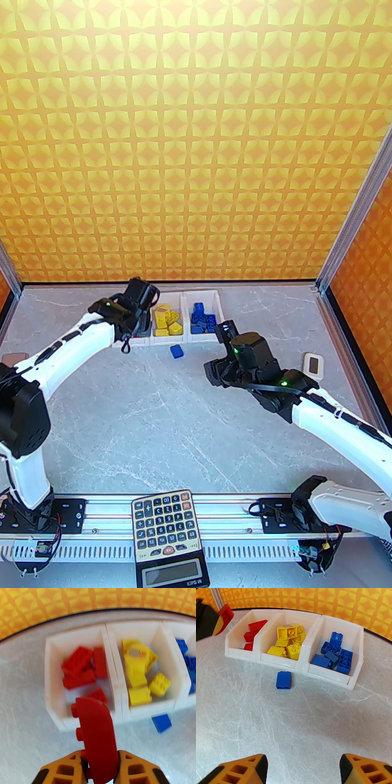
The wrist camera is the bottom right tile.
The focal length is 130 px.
From the fingertips, the distance to the blue brick @ (283, 680) comes to 221 mm.
